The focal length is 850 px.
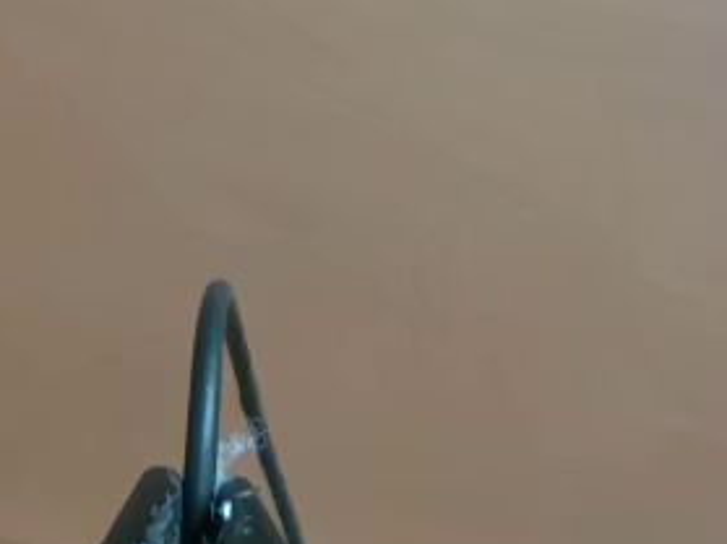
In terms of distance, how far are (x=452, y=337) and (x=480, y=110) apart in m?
0.158

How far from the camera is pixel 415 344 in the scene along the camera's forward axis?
0.583m

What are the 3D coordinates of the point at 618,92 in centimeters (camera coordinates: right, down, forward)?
(13.9, -10.1, 49.9)

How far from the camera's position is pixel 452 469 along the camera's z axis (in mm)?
643

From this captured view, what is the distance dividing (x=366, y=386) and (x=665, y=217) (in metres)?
0.217

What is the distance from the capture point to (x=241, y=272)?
55.0 centimetres

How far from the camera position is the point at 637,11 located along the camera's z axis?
47.5cm

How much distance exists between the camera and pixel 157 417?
61.0cm

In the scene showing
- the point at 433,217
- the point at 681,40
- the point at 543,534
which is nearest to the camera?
the point at 681,40

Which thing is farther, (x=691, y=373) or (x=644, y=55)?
(x=691, y=373)

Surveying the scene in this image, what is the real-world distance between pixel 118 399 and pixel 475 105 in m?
0.322

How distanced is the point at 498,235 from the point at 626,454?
20.2 cm

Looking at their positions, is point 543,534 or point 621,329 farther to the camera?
point 543,534

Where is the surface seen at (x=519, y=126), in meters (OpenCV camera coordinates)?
(0.087, -0.085, 0.507)

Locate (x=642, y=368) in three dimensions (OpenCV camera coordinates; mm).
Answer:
(177, 62, 599)

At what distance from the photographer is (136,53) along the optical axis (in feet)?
1.549

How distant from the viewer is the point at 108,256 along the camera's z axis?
1.769 feet

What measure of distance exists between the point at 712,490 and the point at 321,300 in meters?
0.316

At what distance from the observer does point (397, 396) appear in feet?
1.991

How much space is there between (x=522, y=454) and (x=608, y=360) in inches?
3.75

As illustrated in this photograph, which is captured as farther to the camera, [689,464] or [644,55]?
[689,464]

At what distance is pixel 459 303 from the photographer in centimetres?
56.8

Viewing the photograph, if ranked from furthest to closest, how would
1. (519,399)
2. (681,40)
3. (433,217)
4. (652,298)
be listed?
(519,399), (652,298), (433,217), (681,40)
